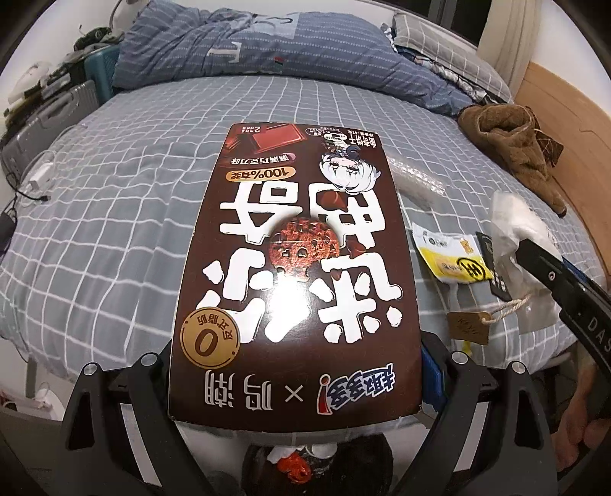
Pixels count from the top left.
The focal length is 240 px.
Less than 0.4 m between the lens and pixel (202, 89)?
Yep
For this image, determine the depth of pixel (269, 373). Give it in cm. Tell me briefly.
Seen from the camera, pixel (269, 373) lies at a depth of 5.5 cm.
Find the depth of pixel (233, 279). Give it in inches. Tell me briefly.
In this image, the depth of pixel (233, 279) is roughly 2.6 in.
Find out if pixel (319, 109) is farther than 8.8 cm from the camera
Yep
